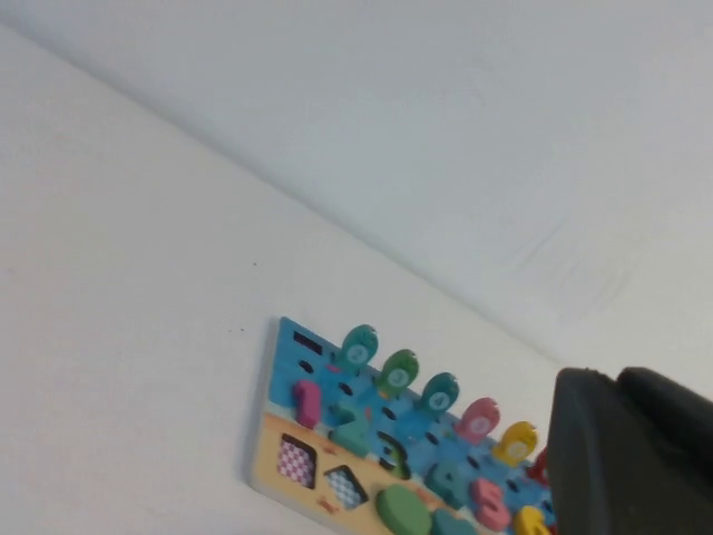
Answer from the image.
Distance of the spot at (64,207) from the lens in inches? Leave out the unit. 18
Distance of the spot at (506,251) from the lens in inches? Leave out the unit. 32
Distance of the spot at (476,174) from the lens in inches? Leave out the unit. 31
Distance of the spot at (416,443) from the lens in inches? Leave out the unit. 19
Distance of the spot at (605,310) from the lens in inches? Leave out the unit. 34
